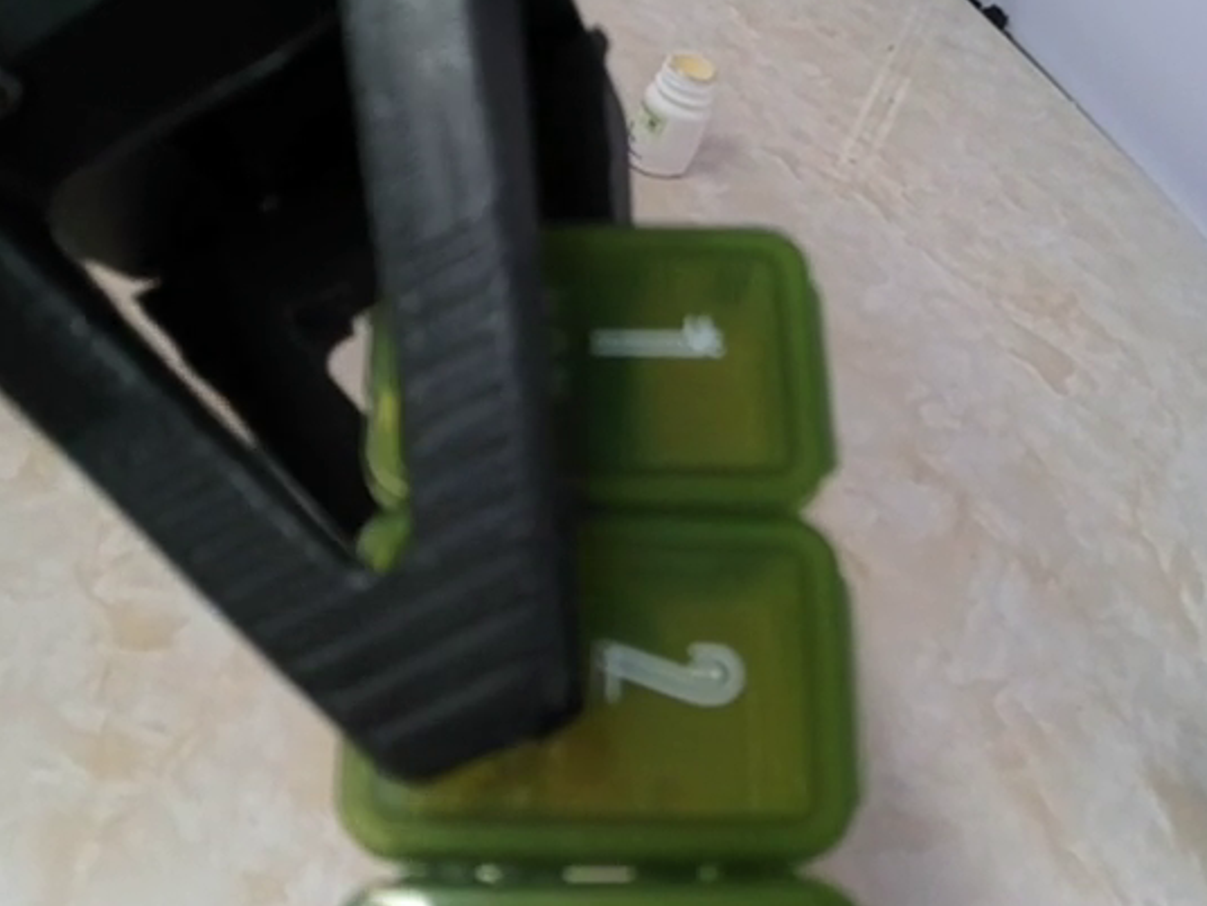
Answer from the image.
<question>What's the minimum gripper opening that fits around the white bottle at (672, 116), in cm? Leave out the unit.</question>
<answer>2.8</answer>
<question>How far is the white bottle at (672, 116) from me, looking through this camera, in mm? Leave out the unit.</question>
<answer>468</answer>
